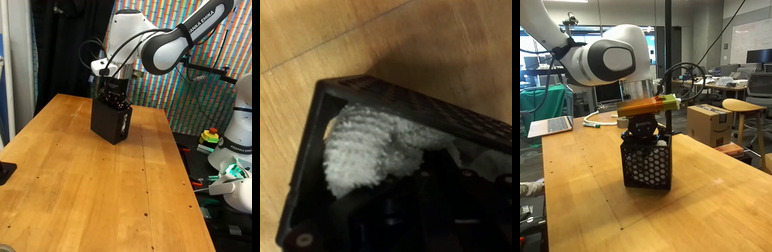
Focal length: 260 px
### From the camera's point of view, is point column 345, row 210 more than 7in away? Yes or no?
no

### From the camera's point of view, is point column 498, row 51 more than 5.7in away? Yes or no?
yes

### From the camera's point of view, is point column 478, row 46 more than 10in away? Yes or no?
no

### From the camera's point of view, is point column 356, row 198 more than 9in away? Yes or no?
no

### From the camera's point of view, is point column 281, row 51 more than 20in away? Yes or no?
no

